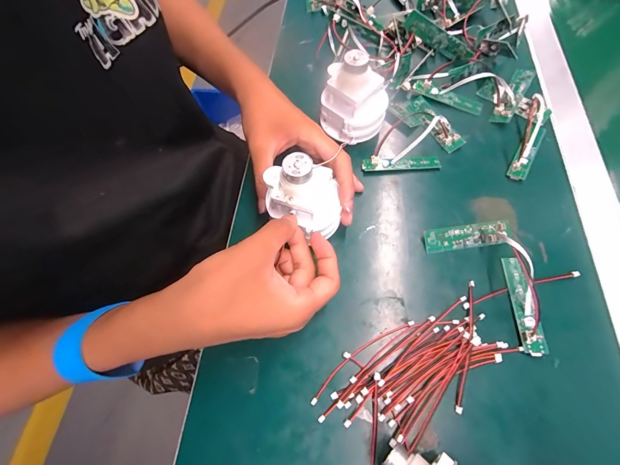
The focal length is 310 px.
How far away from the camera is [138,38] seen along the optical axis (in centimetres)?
23.8

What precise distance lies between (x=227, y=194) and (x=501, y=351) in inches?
11.77

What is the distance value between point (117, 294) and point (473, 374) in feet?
1.039

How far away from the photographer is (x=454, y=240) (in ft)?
0.966

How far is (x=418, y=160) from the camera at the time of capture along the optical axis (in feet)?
1.115

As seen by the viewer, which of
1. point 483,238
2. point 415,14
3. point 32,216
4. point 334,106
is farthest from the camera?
point 415,14

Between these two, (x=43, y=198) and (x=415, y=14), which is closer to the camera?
(x=43, y=198)

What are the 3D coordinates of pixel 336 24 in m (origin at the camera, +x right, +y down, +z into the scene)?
(0.036, -0.285, 0.419)

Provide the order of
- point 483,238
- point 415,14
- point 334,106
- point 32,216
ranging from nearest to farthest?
point 32,216, point 483,238, point 334,106, point 415,14

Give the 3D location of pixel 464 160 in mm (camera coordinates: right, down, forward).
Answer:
(171, -80, 341)

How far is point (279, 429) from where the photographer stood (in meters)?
0.241

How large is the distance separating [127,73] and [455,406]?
0.366 meters

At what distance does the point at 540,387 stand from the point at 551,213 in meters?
0.166

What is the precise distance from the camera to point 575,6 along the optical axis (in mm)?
502

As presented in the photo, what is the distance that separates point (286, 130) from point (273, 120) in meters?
0.016

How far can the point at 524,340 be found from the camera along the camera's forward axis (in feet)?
0.818

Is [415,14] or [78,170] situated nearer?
[78,170]

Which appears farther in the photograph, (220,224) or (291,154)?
(220,224)

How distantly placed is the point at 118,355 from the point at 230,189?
20.4 centimetres

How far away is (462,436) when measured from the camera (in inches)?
9.02

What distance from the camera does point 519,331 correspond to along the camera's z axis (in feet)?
0.837

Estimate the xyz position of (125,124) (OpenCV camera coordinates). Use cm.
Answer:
(-15.1, -8.8, 25.2)

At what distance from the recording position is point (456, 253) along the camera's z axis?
0.290 meters
